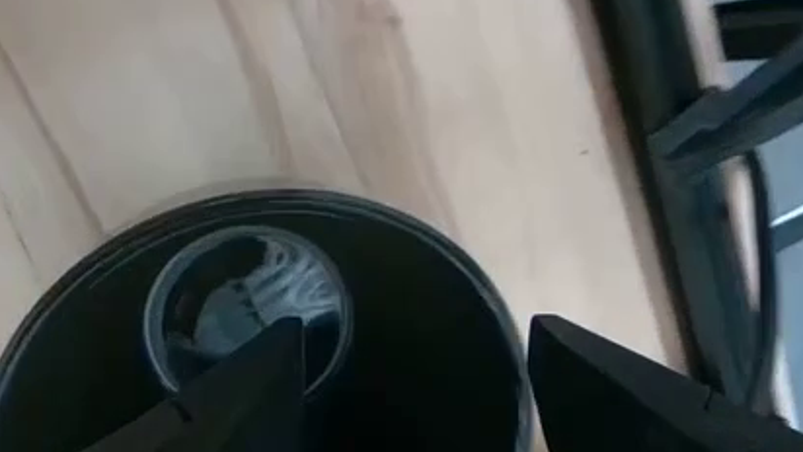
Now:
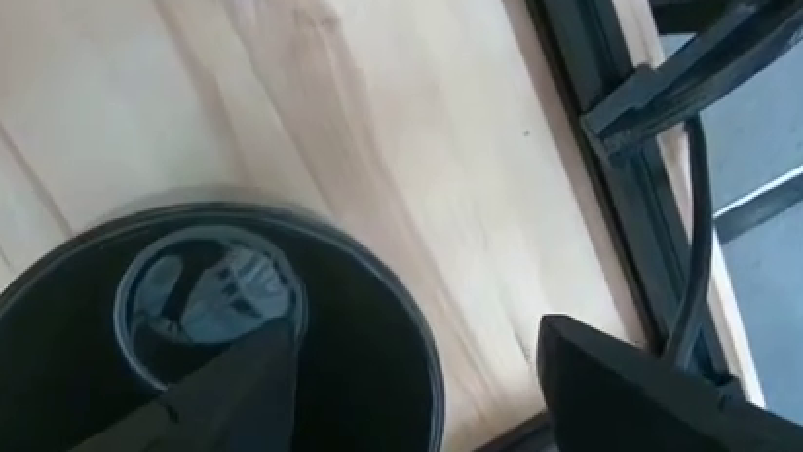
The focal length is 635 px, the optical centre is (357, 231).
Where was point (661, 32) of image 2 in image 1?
[729, 57]
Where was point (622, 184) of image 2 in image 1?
[681, 211]
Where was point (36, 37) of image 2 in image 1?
[81, 14]
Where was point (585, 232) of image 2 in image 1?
[636, 261]
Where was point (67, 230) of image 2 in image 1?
[97, 227]
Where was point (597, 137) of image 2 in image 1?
[664, 158]
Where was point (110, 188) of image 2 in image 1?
[146, 182]
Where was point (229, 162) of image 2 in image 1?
[275, 163]
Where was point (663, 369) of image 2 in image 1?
on the gripper
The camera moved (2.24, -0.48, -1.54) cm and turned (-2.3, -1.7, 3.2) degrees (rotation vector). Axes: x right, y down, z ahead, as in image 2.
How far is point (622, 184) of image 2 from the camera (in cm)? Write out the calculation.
In image 1: (681, 211)
Lens distortion: small
Without the rotation = (681, 211) rotated by (2.3, 1.7, -3.2) degrees = (704, 166)
Parallax in x = 704 - 622 = 82 px
Pixels from centre = 704 - 357 = 347 px
Depth = (focal length * move right - pixels from centre * move ahead) / parallax = (635 * 2.24 - 347 * (-1.54)) / 82 = (1422.4 - (-534.38)) / 82 = 1956.78 / 82 = 23.9 cm
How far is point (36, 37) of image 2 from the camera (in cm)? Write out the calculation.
In image 1: (81, 14)
Lens distortion: small
Without the rotation = (81, 14) rotated by (2.3, 1.7, -3.2) degrees = (87, 3)
Parallax in x = 87 - 36 = 51 px
Pixels from centre = 87 - 357 = -270 px
Depth = (focal length * move right - pixels from centre * move ahead) / parallax = (635 * 2.24 - (-270) * (-1.54)) / 51 = (1422.4 - 415.8) / 51 = 1006.6 / 51 = 19.7 cm
